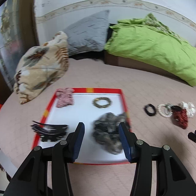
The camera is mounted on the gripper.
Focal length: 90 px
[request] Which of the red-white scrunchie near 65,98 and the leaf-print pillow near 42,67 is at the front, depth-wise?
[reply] The red-white scrunchie.
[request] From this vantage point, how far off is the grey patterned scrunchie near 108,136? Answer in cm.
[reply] 19.2 centimetres.
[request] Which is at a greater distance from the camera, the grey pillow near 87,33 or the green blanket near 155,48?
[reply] The grey pillow.
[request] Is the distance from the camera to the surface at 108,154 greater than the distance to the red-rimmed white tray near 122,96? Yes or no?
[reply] No.
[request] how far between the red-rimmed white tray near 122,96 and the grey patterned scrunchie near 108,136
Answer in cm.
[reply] 18.1 centimetres.
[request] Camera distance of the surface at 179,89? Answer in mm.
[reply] 400 millimetres.
